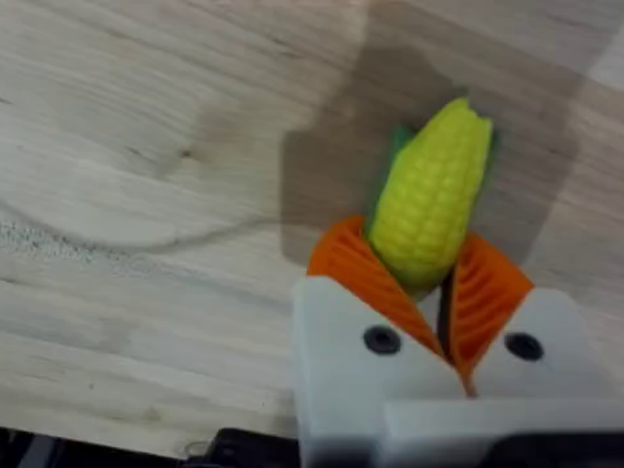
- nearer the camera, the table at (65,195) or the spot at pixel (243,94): spot at pixel (243,94)
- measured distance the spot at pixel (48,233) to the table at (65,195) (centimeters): 2.3
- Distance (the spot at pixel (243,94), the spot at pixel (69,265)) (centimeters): 12.0
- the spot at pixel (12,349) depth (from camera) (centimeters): 25.0
